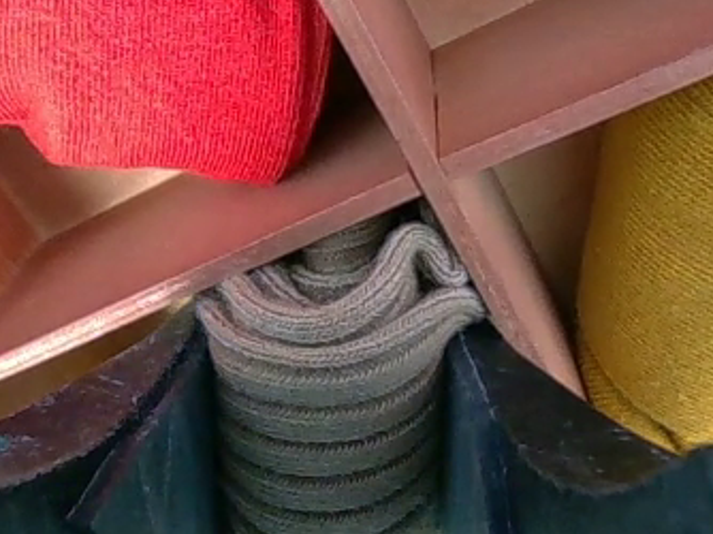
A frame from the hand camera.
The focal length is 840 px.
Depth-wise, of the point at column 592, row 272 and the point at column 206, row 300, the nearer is the point at column 206, row 300.
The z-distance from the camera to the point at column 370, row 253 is 4.6 in.
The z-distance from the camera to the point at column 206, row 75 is 4.1 in.
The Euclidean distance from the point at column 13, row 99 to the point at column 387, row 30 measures 1.9 in.
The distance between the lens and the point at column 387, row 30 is 4.1 in.
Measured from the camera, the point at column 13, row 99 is 4.2 in away.
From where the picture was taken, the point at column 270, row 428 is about 4.4 in away.
